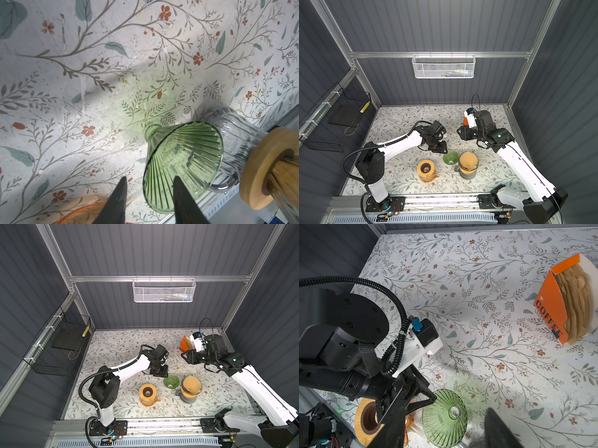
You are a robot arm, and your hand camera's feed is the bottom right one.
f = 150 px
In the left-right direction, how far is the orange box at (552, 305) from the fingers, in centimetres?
right: 21.6
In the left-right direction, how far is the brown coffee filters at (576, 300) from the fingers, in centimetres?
right: 23.6
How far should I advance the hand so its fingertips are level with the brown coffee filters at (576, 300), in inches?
7.5
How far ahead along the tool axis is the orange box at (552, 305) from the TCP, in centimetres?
21.6
